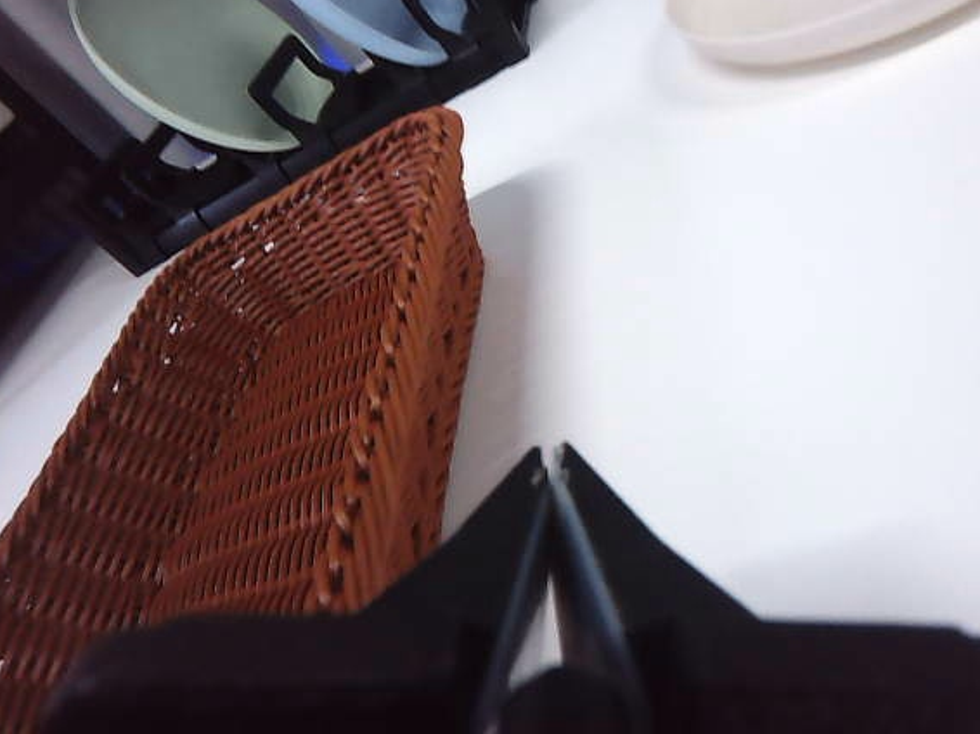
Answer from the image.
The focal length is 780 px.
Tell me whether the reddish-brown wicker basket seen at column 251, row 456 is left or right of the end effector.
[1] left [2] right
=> [1]
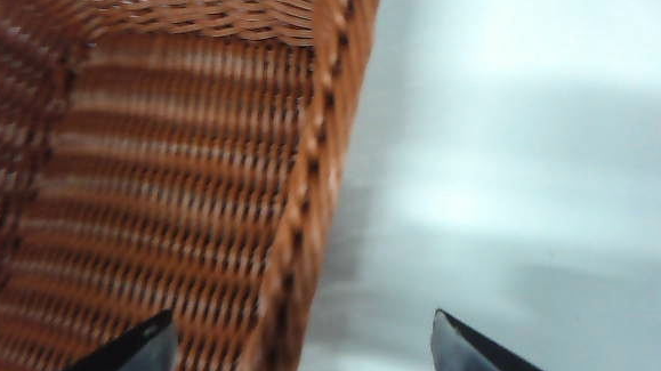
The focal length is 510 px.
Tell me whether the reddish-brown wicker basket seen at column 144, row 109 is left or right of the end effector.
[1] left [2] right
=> [1]
